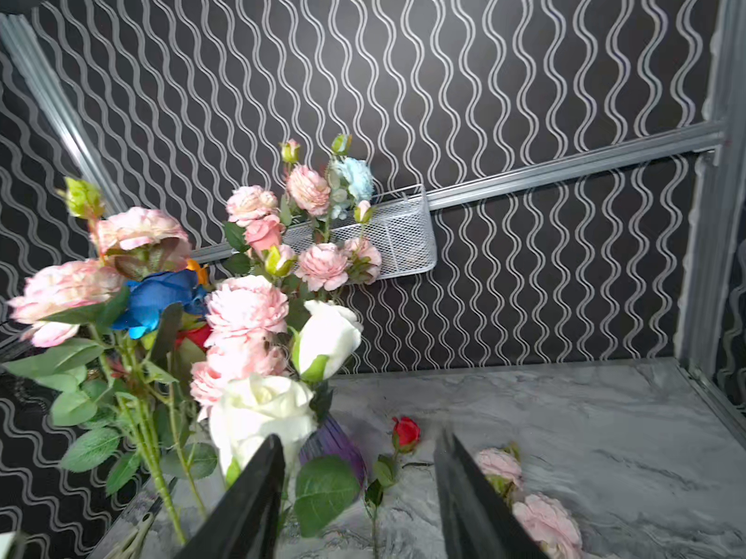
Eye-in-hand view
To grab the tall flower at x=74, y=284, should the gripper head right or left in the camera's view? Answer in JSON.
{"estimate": "left"}
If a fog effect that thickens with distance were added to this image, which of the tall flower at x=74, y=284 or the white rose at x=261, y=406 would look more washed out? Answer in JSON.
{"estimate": "the tall flower"}
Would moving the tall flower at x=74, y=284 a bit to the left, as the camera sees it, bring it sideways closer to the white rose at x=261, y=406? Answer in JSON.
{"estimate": "no"}
